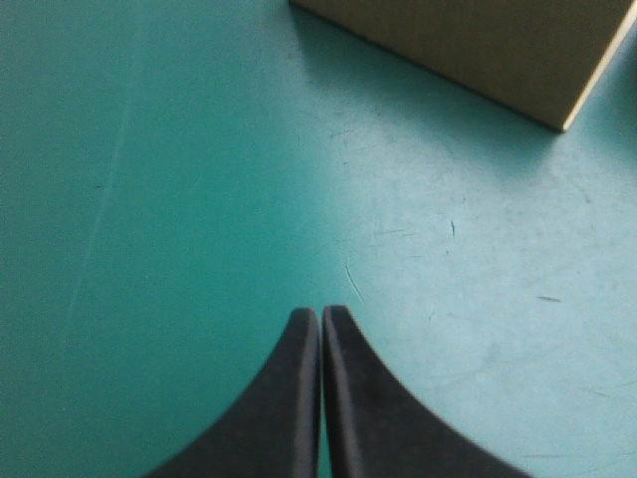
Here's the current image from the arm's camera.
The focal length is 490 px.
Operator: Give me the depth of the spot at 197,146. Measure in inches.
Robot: The depth is 10.3 in.
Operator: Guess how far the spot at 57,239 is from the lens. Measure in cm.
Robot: It's 25.4 cm away.
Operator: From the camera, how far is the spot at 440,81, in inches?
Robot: Approximately 10.0 in.
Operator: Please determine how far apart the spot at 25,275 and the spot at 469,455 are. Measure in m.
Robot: About 0.250 m.
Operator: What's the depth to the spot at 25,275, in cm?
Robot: The depth is 25.0 cm.
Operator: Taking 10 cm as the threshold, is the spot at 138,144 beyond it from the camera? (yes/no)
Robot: Yes
